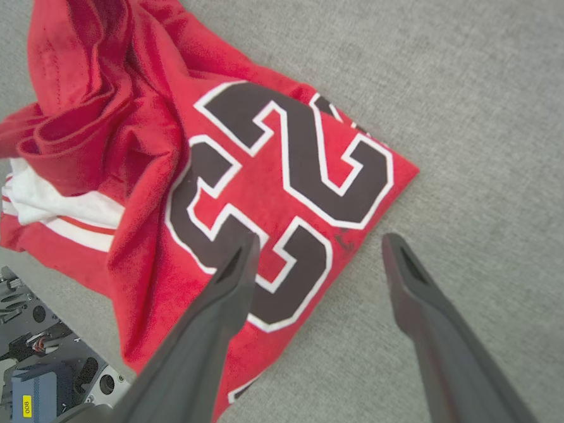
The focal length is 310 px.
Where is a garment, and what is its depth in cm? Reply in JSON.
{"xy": [176, 150], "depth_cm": 12.8}
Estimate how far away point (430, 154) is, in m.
0.15
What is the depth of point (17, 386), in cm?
45.6
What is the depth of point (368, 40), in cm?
15.5
